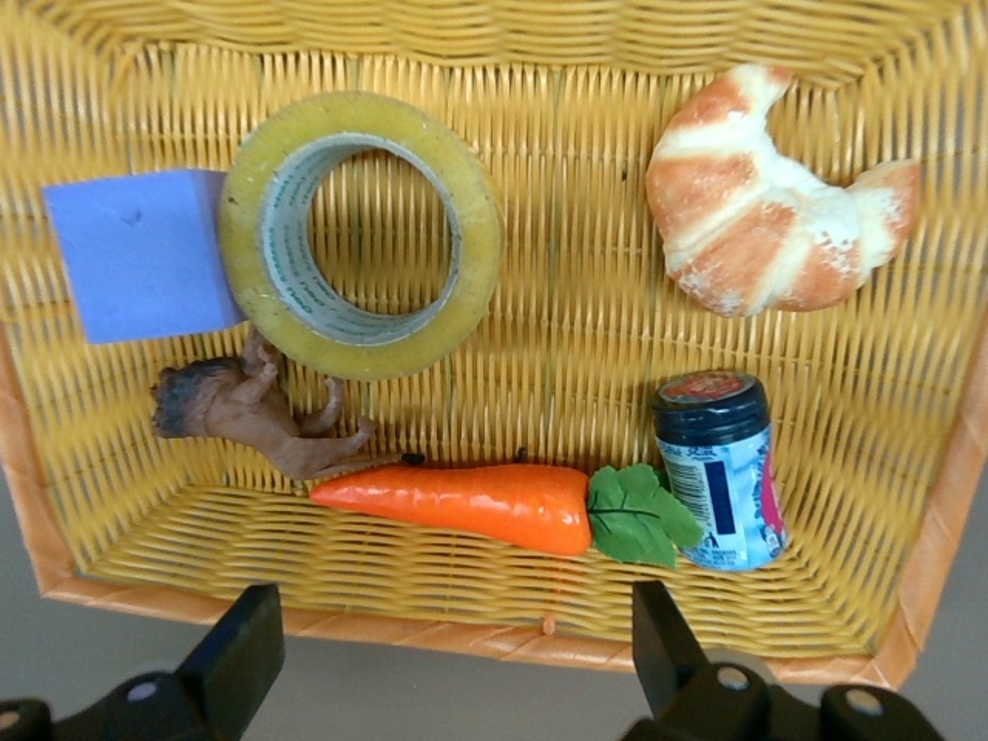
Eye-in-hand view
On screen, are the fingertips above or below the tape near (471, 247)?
Below.
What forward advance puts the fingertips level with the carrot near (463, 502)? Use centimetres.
12.0 centimetres.
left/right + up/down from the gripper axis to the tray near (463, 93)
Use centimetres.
0.3 centimetres left and 16.9 centimetres up.
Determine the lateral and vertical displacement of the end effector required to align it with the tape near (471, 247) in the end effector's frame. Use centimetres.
0.2 centimetres right and 10.0 centimetres up.
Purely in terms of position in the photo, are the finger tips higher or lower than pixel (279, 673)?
Higher.
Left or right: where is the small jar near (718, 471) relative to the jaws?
Right.
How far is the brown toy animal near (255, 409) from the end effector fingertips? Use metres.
0.161 metres.
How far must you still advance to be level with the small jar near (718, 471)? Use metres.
0.084 metres.
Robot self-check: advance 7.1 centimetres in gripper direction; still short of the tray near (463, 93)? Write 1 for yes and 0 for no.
1
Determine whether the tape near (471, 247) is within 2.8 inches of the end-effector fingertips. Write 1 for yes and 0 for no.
0
